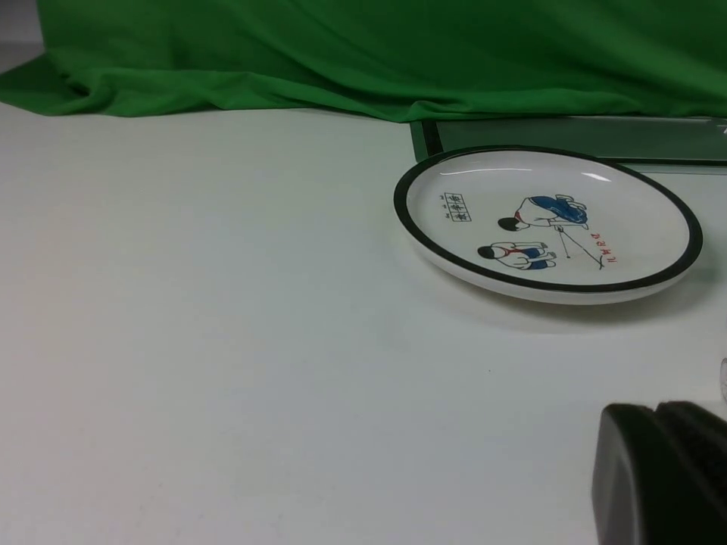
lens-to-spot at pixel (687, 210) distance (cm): 44
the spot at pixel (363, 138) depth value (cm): 57
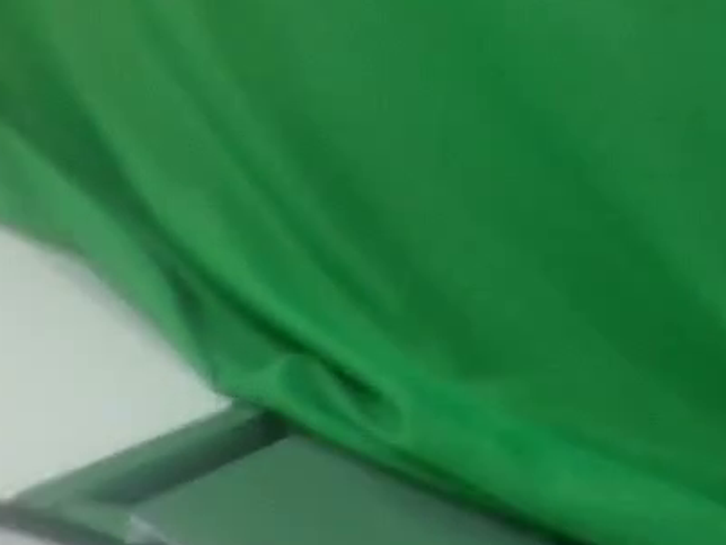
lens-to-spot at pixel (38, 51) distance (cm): 55
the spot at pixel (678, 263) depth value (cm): 41
